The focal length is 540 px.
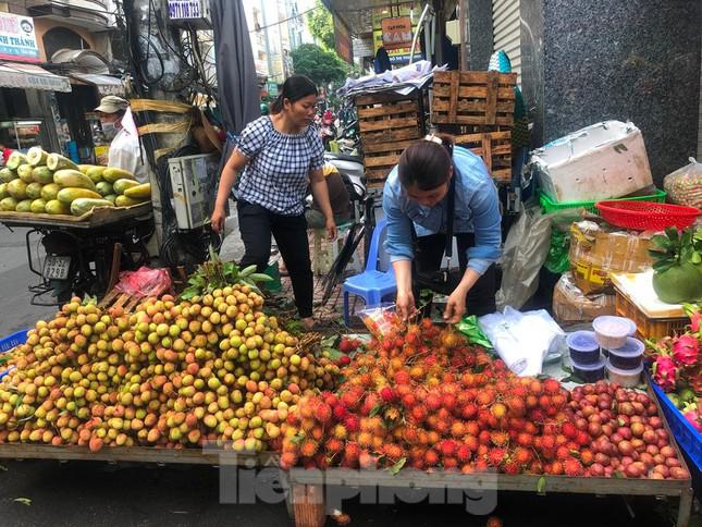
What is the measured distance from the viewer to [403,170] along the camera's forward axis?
2.22m

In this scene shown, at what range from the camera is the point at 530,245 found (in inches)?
164

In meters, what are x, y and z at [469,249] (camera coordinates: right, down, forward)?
(0.60, -0.07, 2.72)

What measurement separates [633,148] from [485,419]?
2831mm

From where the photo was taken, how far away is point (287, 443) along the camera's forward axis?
85.5 inches

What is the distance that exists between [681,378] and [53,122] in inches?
739

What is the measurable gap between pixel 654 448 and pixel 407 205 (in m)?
1.50

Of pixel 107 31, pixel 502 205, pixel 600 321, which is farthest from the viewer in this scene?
pixel 107 31

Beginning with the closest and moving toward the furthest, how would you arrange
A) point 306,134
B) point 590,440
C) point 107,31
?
point 590,440
point 306,134
point 107,31

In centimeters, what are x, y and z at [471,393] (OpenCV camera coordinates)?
(50, 53, 220)

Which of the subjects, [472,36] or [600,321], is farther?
[472,36]

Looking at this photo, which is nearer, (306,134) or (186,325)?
(186,325)

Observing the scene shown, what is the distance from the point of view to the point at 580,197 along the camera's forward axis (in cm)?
407

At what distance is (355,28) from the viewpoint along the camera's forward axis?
66.6 ft

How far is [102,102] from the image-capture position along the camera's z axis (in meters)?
5.17

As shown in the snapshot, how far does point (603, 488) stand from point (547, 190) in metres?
2.67

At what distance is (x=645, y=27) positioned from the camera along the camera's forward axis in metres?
4.39

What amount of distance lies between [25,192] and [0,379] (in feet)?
5.48

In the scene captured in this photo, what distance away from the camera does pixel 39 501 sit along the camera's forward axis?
2.66 m

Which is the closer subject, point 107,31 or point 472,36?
point 472,36

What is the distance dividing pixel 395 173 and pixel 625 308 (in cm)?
156

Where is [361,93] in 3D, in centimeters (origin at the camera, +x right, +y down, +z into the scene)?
(9, -147, 463)

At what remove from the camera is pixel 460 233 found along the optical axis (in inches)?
116
